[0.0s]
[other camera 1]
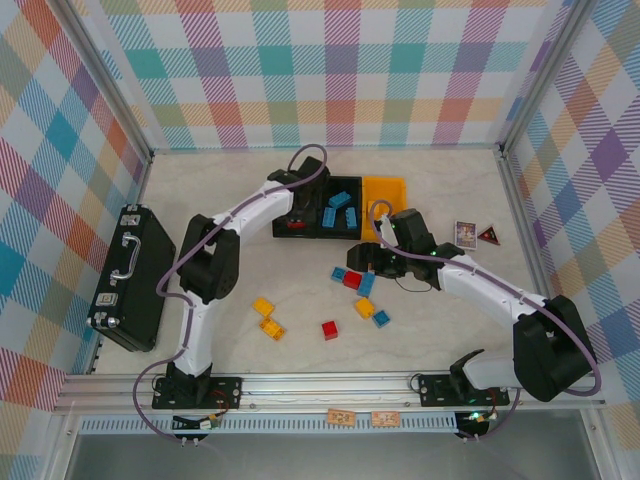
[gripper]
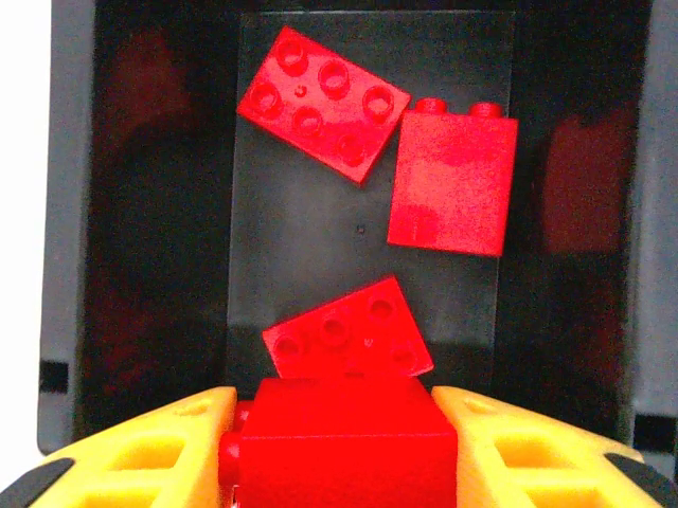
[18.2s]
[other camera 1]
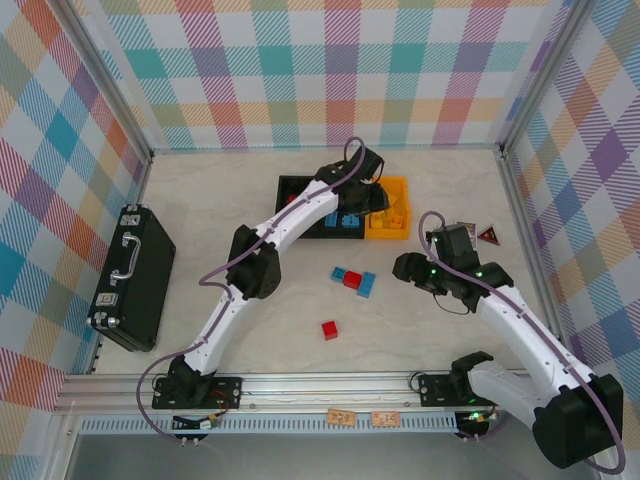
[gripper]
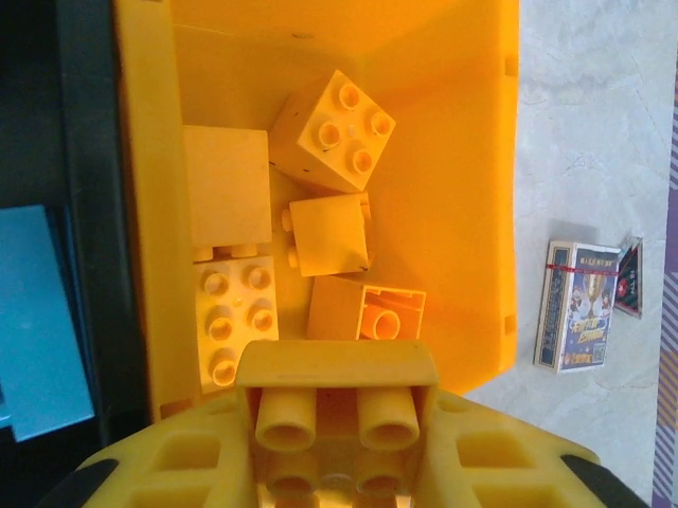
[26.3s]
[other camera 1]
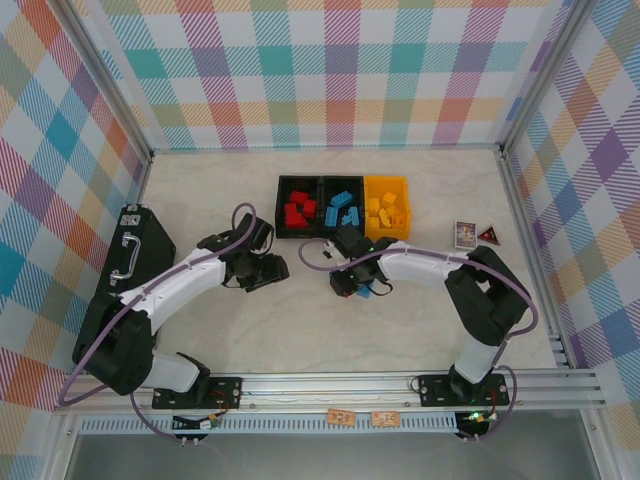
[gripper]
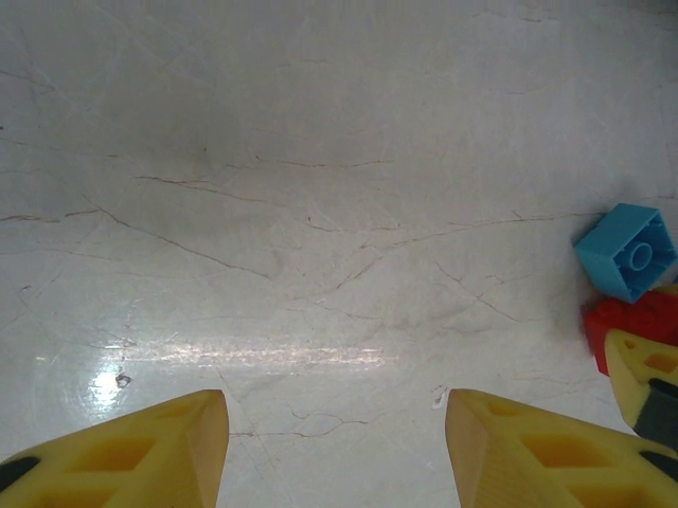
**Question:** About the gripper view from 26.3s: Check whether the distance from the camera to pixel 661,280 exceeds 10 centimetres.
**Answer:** yes

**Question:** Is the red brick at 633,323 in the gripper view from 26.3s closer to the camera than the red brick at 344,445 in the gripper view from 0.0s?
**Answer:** no

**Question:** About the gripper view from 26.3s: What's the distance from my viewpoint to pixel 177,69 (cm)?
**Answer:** 12.7 centimetres

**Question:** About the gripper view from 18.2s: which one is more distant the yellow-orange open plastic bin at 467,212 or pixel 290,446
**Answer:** the yellow-orange open plastic bin at 467,212

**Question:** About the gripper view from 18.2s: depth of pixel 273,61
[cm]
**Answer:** 16.9 centimetres

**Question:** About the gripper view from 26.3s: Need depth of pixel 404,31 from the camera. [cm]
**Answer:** 14.7 centimetres

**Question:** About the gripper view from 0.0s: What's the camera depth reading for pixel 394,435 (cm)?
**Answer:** 6.9 centimetres

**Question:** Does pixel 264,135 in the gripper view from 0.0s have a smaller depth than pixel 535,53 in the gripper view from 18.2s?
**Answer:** yes

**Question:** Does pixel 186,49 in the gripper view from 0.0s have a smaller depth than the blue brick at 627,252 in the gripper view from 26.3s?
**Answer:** yes

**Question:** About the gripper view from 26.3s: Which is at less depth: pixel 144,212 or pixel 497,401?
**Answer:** pixel 497,401

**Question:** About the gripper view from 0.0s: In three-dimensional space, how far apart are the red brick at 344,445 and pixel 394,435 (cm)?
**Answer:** 0.8 centimetres

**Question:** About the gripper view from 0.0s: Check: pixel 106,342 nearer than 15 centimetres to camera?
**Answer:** yes

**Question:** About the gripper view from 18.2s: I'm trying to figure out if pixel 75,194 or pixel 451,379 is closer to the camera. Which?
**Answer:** pixel 75,194

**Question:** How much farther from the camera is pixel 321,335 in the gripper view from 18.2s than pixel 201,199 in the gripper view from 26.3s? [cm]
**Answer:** 4.0 centimetres

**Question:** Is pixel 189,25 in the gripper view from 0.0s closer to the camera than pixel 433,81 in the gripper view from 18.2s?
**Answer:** yes

